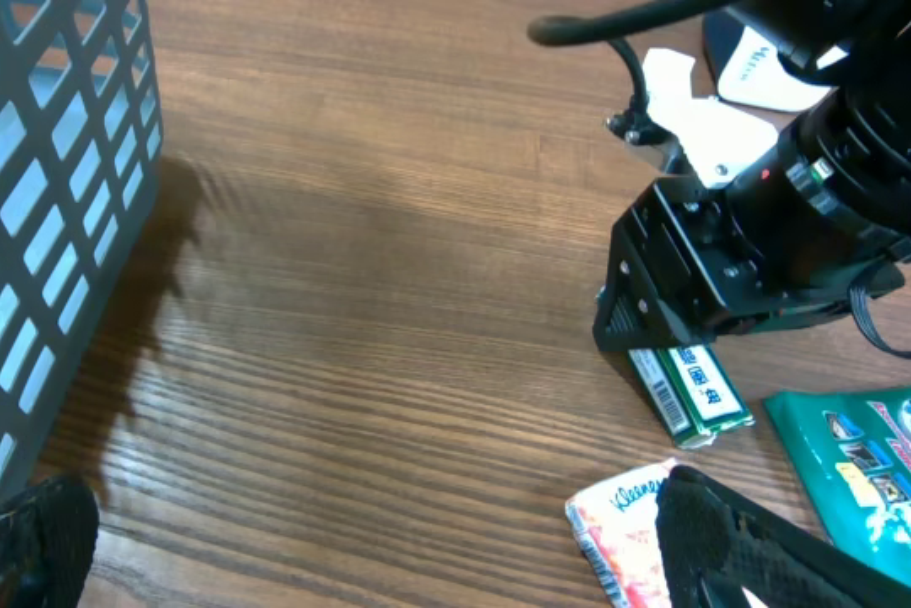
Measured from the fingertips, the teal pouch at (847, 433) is twelve inches away.
